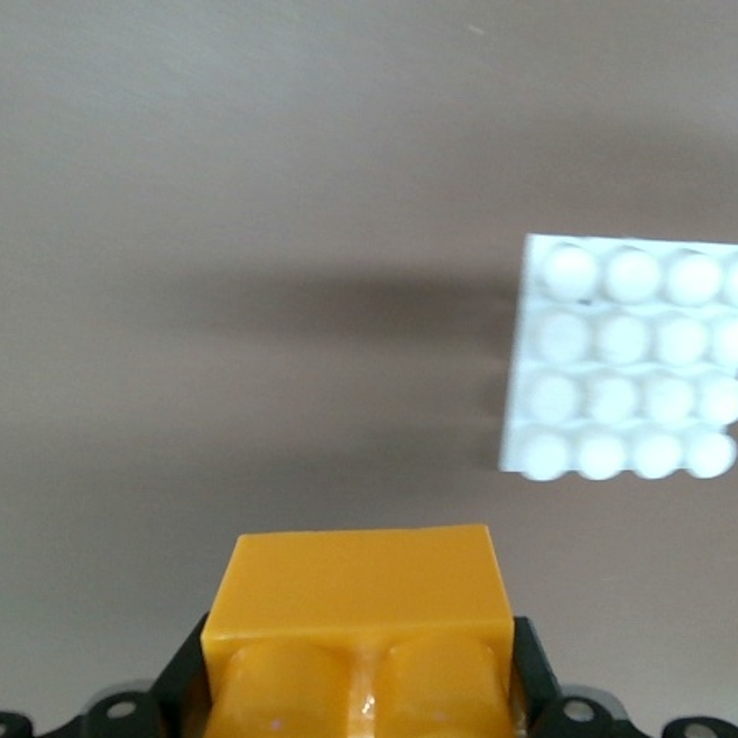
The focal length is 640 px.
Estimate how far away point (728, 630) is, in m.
0.427
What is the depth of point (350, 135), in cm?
28.5
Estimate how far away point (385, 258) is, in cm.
30.7
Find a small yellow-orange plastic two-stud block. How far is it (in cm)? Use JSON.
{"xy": [345, 636], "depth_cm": 12.7}
